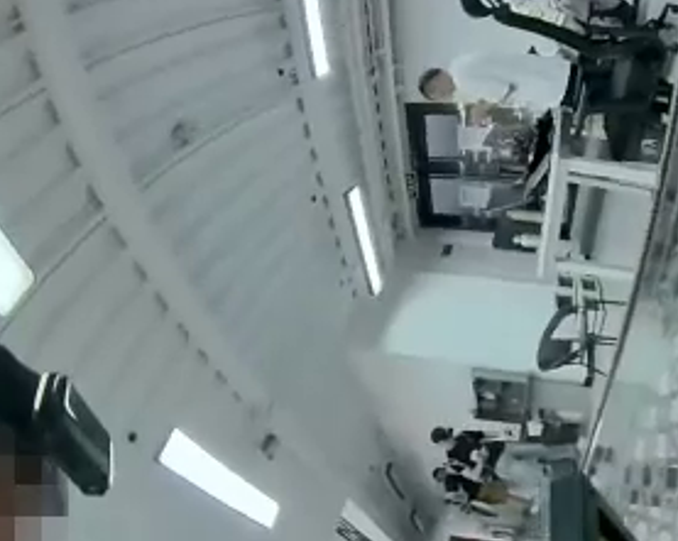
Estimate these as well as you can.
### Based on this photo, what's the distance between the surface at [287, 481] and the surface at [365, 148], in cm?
About 361.9 cm apart.

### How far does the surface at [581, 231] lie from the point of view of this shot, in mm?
Roughly 4458 mm.

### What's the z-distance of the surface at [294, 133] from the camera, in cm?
362.3 cm, roughly.

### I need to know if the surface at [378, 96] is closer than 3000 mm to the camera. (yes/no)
No.

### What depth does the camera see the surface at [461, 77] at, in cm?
Close to 212.6 cm.

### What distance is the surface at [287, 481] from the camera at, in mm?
It's 3416 mm away.

